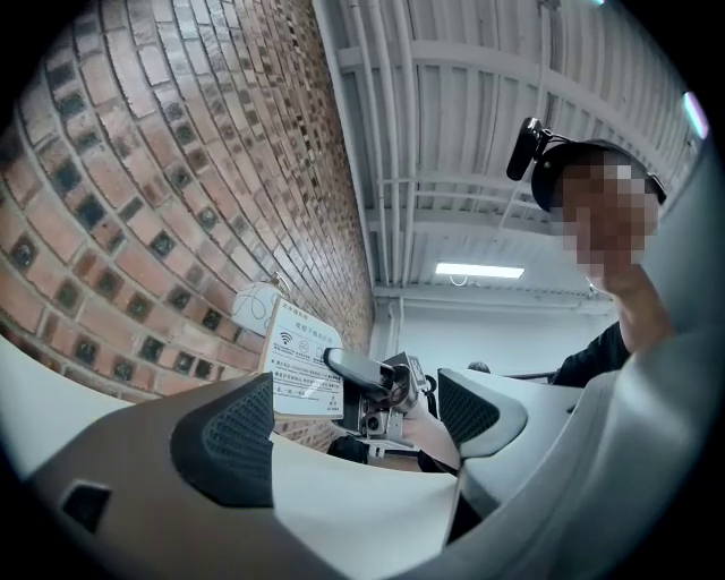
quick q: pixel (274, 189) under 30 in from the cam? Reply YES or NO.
YES
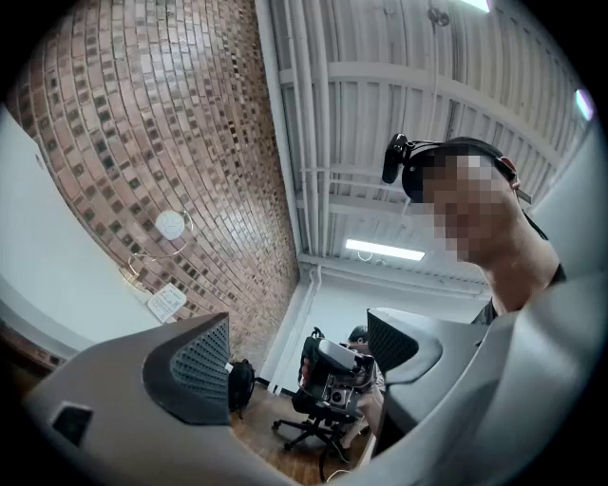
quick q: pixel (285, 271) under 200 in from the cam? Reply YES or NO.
YES
